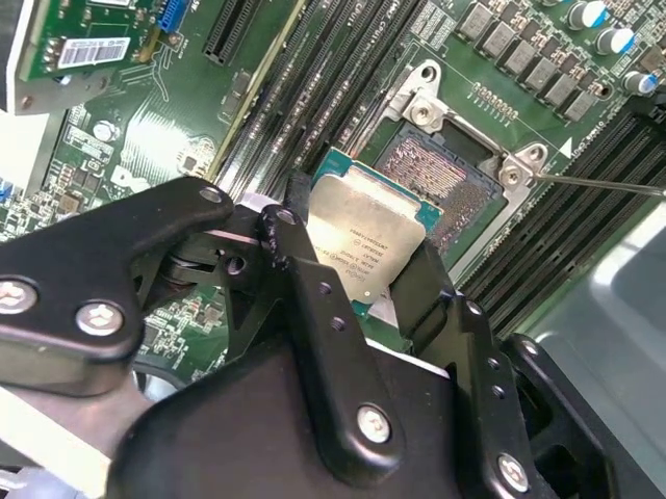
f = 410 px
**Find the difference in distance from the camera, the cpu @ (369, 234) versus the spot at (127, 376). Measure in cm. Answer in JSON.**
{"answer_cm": 7.9}

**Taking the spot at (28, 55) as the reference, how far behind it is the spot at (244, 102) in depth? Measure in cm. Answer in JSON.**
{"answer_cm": 7.2}

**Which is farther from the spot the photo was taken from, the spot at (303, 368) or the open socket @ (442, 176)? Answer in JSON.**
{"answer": "open socket @ (442, 176)"}

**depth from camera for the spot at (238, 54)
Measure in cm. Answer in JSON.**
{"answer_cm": 14.8}

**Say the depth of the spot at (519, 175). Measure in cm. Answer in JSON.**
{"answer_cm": 16.6}

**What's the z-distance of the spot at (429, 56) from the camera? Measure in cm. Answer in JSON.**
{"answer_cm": 15.1}

